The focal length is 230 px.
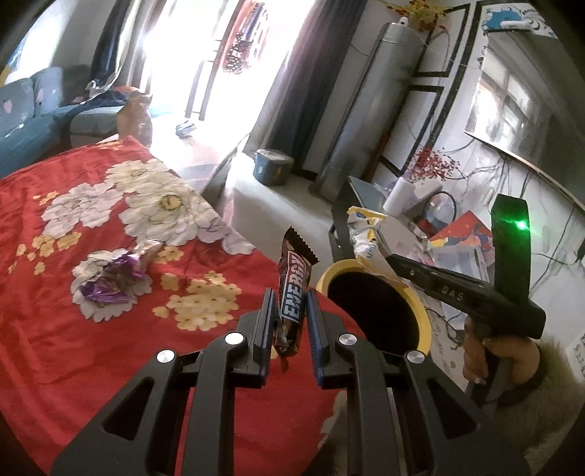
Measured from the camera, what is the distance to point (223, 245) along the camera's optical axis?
30.2 centimetres

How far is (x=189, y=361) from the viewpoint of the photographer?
0.225 feet

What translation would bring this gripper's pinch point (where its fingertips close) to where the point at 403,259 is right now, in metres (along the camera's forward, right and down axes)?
(0.077, 0.114, -0.016)

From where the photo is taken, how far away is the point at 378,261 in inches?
8.06

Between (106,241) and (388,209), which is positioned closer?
(106,241)

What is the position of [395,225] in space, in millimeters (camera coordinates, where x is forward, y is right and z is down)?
(978, 490, -71)

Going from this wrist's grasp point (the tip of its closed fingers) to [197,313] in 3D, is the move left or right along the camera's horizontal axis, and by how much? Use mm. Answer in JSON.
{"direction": "left", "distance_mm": 98}

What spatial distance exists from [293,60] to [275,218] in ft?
4.521

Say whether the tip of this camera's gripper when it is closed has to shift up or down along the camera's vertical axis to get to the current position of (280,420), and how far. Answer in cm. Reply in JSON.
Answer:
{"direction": "down", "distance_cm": 12.4}

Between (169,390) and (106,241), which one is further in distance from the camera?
(106,241)

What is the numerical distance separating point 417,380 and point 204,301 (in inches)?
8.64

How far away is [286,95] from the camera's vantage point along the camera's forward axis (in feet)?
5.427

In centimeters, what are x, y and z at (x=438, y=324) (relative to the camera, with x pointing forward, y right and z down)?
(52.7, 43.7, 25.0)

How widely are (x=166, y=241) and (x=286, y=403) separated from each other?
245mm

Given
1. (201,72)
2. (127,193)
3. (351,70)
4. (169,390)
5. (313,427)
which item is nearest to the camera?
(169,390)

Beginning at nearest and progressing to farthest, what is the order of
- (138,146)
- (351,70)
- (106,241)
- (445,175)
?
(106,241), (138,146), (445,175), (351,70)

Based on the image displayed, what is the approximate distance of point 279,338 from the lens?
3.81 inches

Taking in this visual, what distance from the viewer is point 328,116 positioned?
1811mm

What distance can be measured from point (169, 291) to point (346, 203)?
1.188 metres

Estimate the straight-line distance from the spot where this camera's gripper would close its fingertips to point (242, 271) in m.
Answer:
0.162

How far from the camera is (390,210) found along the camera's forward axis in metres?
1.065

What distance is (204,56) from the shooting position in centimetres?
158.3

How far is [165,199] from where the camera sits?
32.4cm

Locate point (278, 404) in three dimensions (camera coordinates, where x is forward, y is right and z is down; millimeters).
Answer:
(164, -11, 148)

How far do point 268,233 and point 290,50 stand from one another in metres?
1.571

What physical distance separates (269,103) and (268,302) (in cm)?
203.2

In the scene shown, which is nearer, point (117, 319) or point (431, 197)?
point (117, 319)
